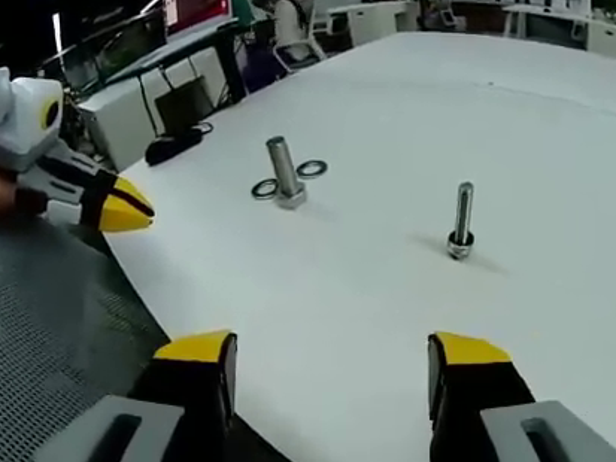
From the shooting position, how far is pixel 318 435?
15.1 cm

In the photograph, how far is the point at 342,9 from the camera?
3.00m

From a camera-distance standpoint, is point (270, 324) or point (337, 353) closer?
point (337, 353)

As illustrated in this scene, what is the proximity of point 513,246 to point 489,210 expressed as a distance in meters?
0.05

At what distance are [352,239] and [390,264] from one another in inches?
1.70

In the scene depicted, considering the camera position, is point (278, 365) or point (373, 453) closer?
point (373, 453)

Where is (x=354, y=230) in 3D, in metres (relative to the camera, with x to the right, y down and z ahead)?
(0.040, 0.000, 0.267)

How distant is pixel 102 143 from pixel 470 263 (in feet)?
9.04

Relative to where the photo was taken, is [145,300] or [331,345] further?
[145,300]

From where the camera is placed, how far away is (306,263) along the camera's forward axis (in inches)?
9.95

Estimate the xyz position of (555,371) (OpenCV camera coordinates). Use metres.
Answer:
(0.145, 0.090, 0.131)

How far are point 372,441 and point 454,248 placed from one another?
0.14 metres

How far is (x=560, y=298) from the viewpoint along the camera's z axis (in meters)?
0.16

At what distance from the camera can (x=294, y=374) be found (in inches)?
7.23

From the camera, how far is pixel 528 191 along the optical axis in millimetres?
244

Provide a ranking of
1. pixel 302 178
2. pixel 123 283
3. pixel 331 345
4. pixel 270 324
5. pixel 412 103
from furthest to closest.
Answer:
pixel 412 103
pixel 302 178
pixel 123 283
pixel 270 324
pixel 331 345

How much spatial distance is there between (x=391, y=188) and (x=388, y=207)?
0.099 ft

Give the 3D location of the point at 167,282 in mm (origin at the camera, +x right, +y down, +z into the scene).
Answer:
(-131, 50, 272)

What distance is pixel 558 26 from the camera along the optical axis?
2426 millimetres

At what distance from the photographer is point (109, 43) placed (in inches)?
152.83

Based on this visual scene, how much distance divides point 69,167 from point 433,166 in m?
0.37

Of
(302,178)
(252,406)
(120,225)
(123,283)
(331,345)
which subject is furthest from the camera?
(302,178)

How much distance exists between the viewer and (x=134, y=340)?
22.3 centimetres
